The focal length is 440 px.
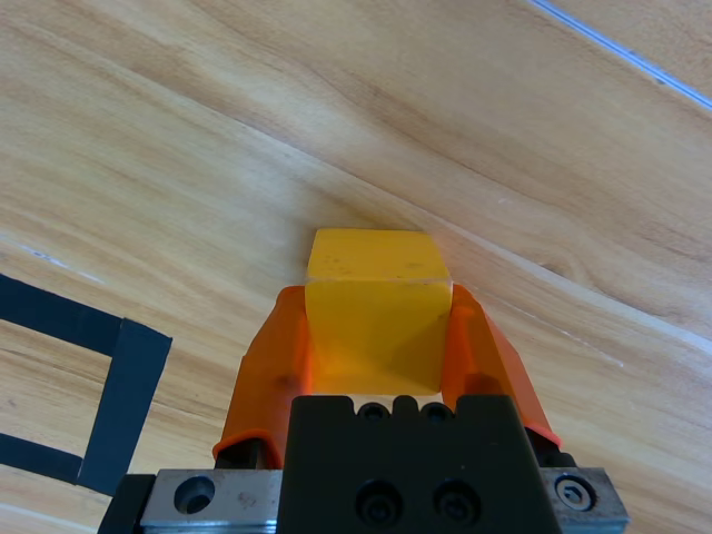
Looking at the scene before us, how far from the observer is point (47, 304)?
0.164 meters

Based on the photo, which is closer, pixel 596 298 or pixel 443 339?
pixel 443 339

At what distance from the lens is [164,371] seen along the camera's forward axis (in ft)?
0.580

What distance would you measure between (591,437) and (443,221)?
0.123 m

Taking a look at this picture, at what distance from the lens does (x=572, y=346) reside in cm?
16.9

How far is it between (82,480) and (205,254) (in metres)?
0.139

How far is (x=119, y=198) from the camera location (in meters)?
0.146

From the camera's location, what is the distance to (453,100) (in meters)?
0.131

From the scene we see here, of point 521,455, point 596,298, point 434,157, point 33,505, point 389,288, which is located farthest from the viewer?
point 33,505

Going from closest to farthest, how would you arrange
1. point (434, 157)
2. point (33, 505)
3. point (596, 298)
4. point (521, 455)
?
point (521, 455) < point (434, 157) < point (596, 298) < point (33, 505)

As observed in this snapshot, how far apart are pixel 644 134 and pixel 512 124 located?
0.042 meters

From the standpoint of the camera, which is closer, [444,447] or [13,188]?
[444,447]

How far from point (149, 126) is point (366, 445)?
0.119 m

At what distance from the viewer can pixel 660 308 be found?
0.529ft

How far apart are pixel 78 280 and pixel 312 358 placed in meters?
0.097

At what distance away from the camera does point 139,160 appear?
0.461 ft

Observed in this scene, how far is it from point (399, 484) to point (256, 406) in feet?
0.128

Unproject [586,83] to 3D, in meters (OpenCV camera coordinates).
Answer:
(0.069, -0.057, 0.128)

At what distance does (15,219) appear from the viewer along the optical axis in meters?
0.150

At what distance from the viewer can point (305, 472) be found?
0.225ft

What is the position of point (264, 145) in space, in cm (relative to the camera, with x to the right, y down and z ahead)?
(-2.9, -4.1, 13.8)

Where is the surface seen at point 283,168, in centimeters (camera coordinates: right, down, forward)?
(-2.3, -3.5, 14.1)
